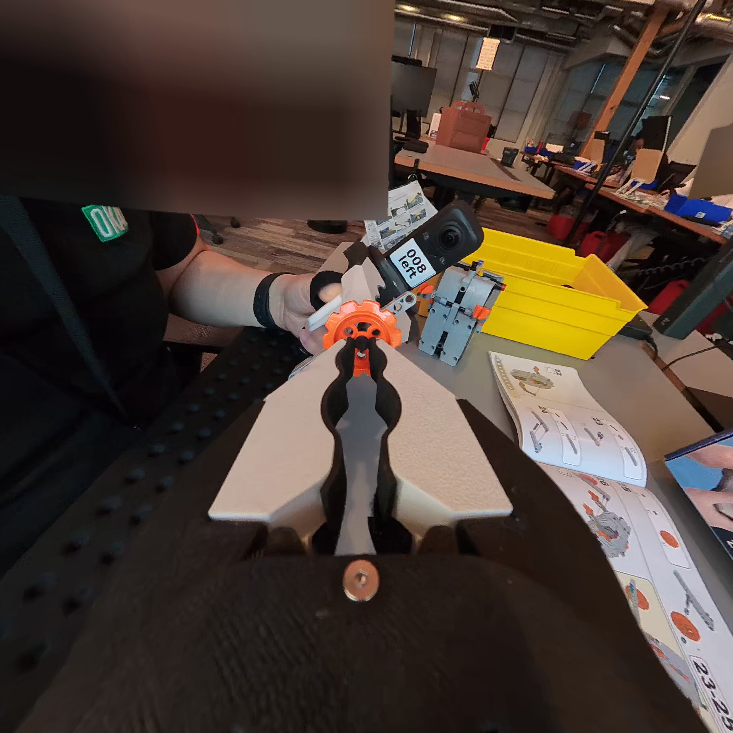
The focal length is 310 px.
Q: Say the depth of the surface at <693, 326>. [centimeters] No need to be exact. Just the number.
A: 56
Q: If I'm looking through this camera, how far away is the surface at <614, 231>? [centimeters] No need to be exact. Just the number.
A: 299
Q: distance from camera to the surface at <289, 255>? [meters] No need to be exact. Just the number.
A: 2.29
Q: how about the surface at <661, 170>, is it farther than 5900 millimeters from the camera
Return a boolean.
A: False
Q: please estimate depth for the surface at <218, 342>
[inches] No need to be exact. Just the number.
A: 19
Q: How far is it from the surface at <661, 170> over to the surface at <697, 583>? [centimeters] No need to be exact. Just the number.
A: 381
